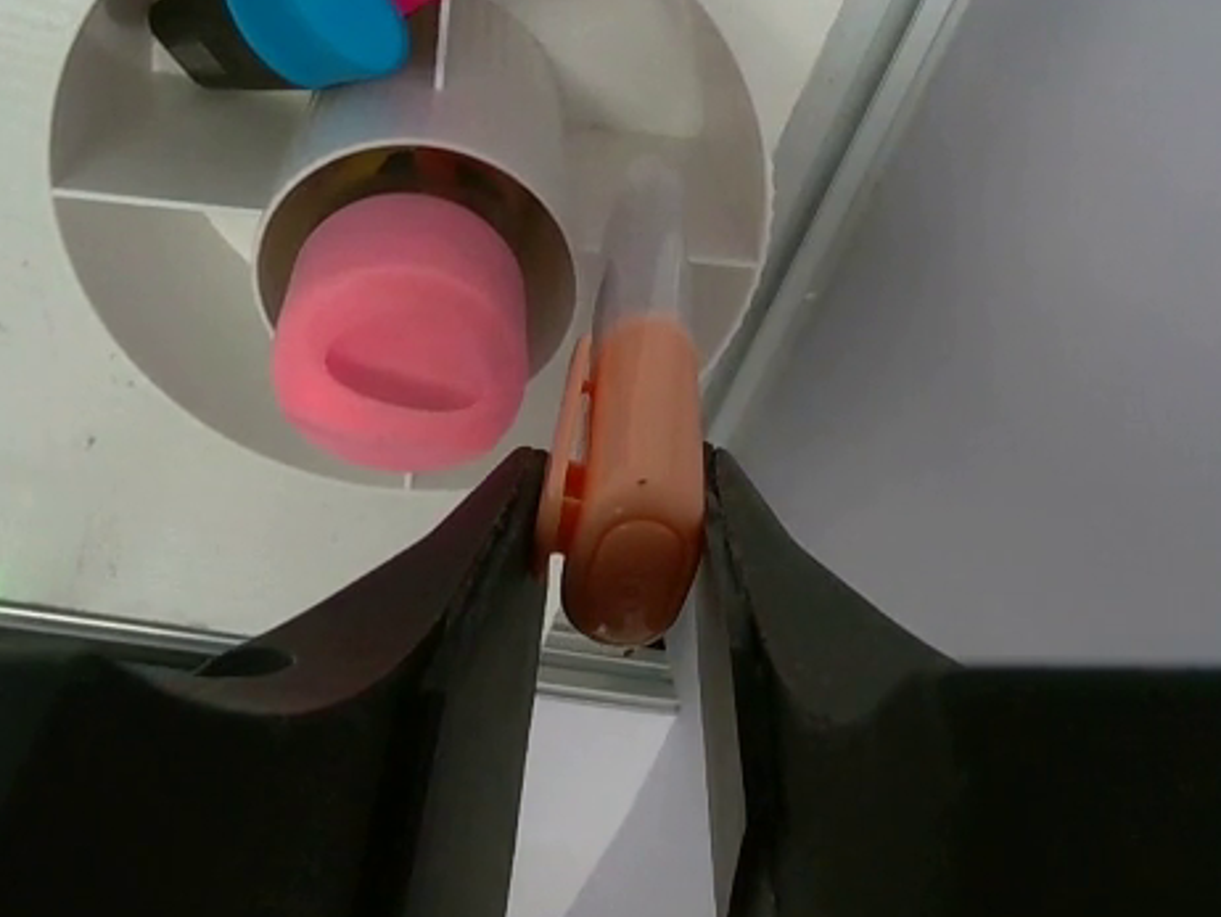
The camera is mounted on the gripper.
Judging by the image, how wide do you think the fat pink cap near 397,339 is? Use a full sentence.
The span of the fat pink cap near 397,339 from edge to edge is 3.9 cm.

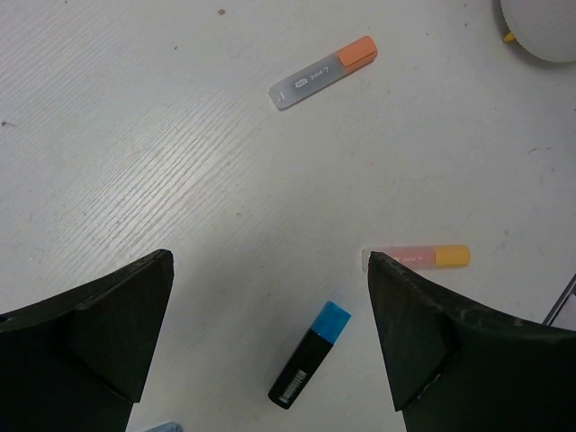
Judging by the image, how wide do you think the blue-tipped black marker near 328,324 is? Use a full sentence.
The span of the blue-tipped black marker near 328,324 from edge to edge is 2.5 cm.

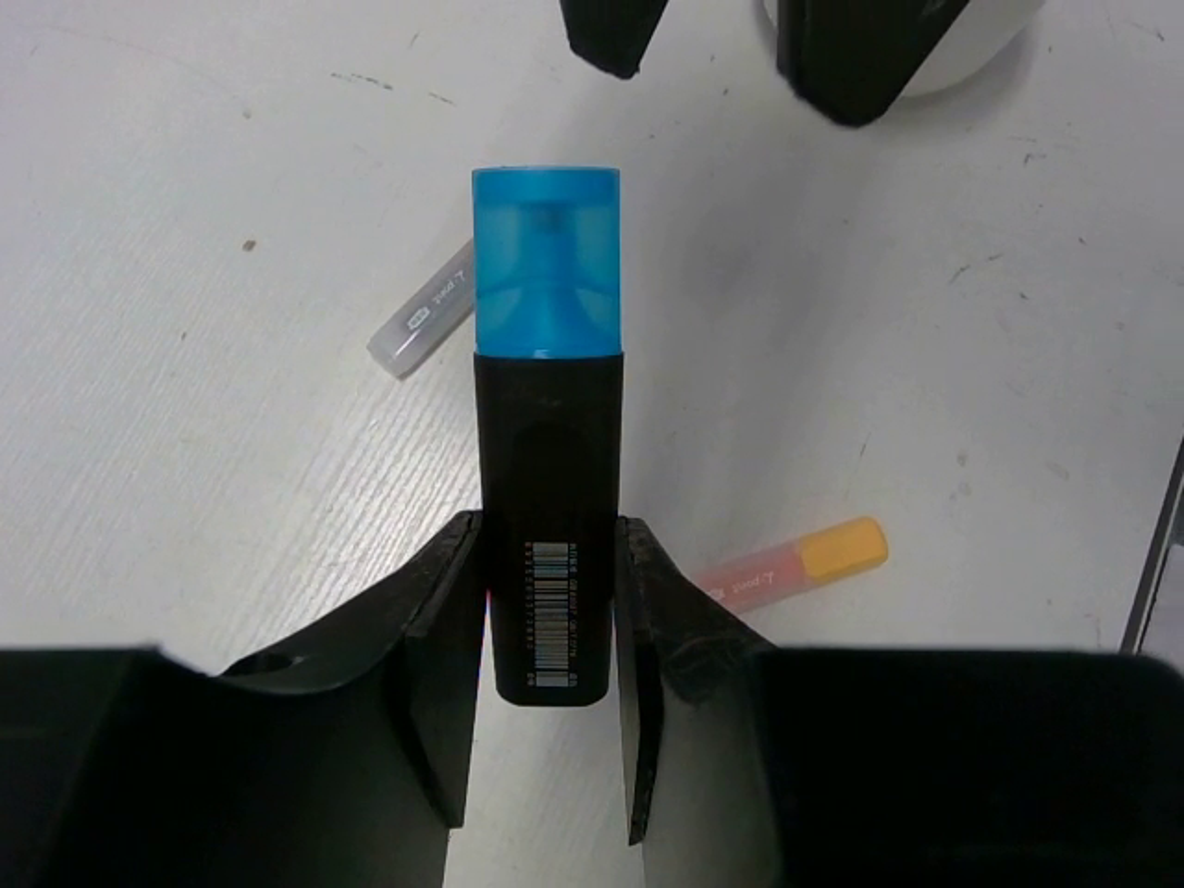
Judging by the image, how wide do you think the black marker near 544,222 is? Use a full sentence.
The span of the black marker near 544,222 from edge to edge is 2.6 cm.

